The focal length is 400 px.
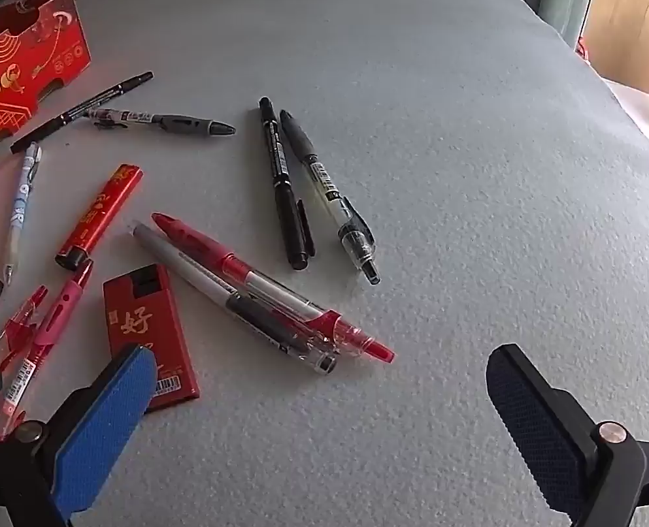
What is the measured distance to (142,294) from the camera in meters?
0.173

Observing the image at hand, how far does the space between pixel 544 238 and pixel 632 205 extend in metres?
0.092

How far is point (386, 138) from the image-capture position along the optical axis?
24.7cm

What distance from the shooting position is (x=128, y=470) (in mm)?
136

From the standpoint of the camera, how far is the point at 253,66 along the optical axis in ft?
0.999

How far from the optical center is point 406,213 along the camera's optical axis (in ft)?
0.698

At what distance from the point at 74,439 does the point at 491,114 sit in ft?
0.989

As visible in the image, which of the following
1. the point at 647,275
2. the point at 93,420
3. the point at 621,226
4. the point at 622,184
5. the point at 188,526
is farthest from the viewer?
the point at 622,184

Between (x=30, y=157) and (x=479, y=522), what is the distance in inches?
13.94

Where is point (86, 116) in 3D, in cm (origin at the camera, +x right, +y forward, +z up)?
(-19.1, 26.6, 11.4)

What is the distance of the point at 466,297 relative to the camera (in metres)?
0.183

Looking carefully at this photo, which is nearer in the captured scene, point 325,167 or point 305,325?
point 305,325

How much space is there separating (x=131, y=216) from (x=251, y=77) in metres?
0.157

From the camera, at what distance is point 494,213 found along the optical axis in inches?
8.34

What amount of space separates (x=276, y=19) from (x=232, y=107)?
0.172 m

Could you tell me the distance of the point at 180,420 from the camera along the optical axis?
151mm

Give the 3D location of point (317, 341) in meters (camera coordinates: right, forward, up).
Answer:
(-0.003, 0.163, -0.032)

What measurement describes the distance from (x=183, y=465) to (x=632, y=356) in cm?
21.5

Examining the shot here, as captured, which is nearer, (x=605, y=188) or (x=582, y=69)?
(x=605, y=188)

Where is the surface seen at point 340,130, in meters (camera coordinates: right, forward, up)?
(0.010, 0.252, 0.087)

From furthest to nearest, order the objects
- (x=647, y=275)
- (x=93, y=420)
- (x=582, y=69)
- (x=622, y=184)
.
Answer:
(x=582, y=69) → (x=622, y=184) → (x=647, y=275) → (x=93, y=420)

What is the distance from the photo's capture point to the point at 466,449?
0.143 meters

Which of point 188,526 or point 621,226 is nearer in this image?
point 188,526
